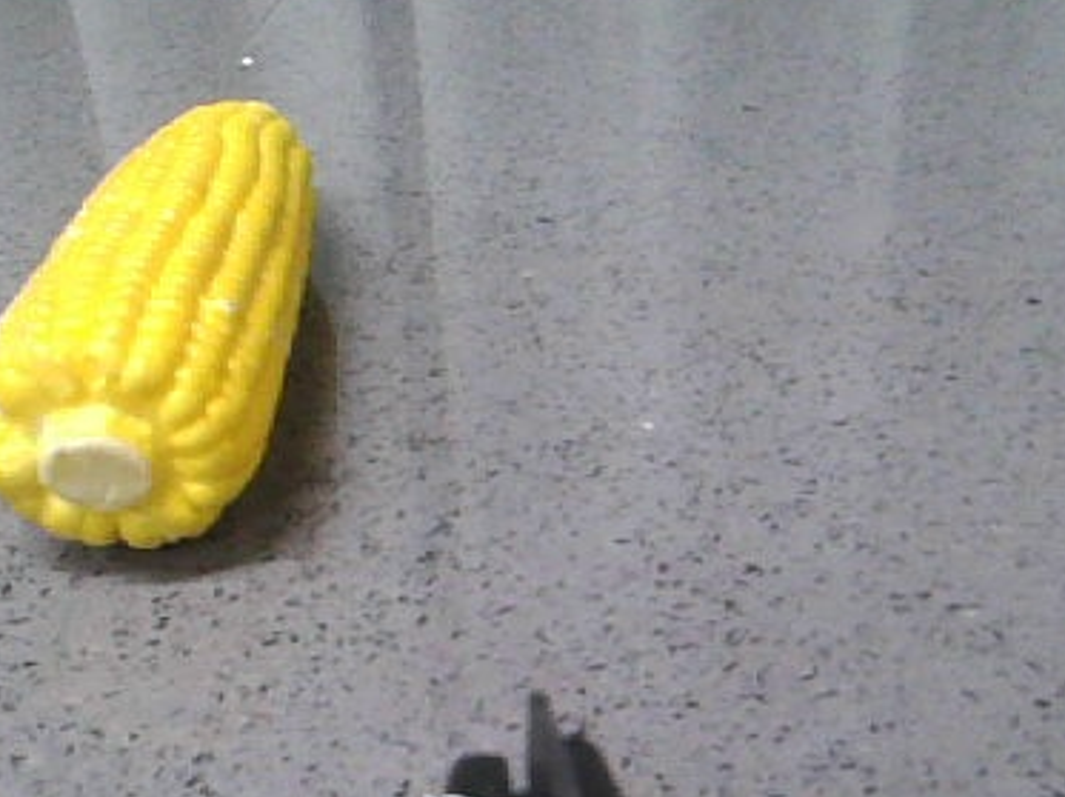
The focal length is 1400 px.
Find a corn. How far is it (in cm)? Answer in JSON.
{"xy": [127, 389], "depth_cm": 23.0}
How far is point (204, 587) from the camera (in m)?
0.25
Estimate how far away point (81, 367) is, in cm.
23.0
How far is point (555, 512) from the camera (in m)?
0.26
